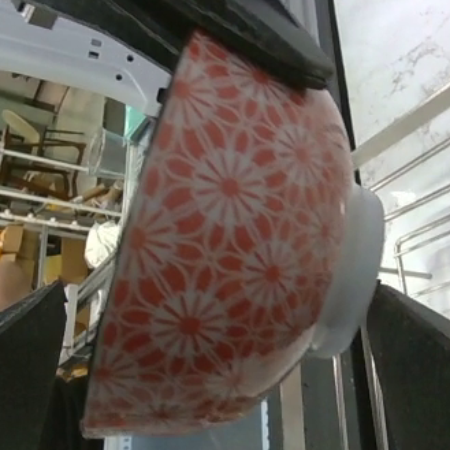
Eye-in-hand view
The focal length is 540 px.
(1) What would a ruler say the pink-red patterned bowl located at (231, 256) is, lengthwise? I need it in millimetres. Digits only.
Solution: 75
